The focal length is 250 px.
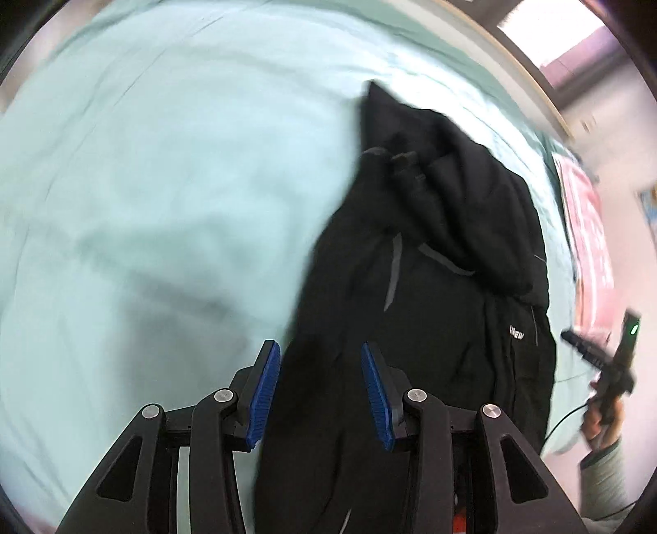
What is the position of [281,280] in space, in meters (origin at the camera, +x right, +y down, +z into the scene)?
(-0.030, 0.001, 0.180)

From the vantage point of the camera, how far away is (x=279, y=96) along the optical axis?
0.233 meters

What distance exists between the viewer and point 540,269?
1.177ft

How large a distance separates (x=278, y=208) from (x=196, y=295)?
9.1 centimetres

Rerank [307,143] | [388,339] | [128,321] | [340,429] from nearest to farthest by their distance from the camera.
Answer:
[128,321], [340,429], [388,339], [307,143]

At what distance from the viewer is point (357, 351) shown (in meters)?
0.176

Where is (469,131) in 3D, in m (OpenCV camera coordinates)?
(0.331, -0.333, 0.431)

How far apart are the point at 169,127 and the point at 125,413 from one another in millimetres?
237

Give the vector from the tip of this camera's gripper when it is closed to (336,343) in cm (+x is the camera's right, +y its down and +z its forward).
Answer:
(0.9, 1.0, 3.9)

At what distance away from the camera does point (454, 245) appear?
250 millimetres

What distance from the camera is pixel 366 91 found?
0.300m

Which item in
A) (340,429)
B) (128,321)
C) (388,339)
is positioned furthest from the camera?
(388,339)

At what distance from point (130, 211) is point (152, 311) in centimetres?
7.9

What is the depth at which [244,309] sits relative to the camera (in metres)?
0.164

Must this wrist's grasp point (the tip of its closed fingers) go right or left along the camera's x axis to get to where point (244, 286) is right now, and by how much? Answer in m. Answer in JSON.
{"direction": "left", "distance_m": 0.054}

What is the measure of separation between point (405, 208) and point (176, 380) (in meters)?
0.244

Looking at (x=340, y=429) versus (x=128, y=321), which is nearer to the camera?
(x=128, y=321)

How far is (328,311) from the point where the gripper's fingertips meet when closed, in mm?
45

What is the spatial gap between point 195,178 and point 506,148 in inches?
29.85

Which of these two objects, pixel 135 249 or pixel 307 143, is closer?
pixel 135 249

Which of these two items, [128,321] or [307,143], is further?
[307,143]

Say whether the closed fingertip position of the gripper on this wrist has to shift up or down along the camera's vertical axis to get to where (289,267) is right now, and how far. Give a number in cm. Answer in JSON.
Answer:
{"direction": "up", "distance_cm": 4.3}

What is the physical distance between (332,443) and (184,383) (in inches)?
4.21

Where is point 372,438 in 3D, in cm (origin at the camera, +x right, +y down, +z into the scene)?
(3.7, 12.1, 16.2)

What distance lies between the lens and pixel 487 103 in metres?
0.538

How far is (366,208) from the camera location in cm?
20.2

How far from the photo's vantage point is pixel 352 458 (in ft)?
0.500
